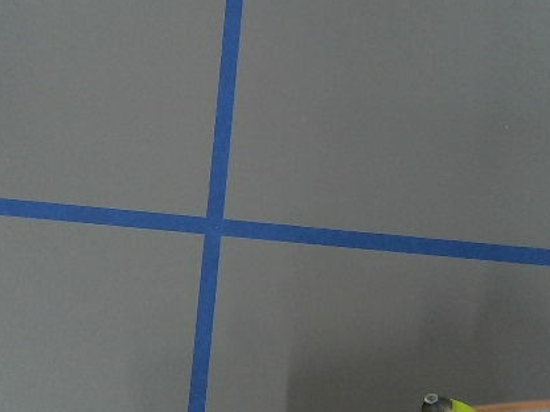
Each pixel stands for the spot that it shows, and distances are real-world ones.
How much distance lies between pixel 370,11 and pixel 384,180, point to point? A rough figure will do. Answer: 10cm
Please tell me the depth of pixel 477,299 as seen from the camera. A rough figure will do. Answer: 38cm
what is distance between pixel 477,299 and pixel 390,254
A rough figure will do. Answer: 6cm
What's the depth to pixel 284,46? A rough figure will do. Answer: 37cm
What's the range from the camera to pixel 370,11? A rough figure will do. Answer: 37cm
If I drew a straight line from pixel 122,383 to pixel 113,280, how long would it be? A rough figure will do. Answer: 6cm
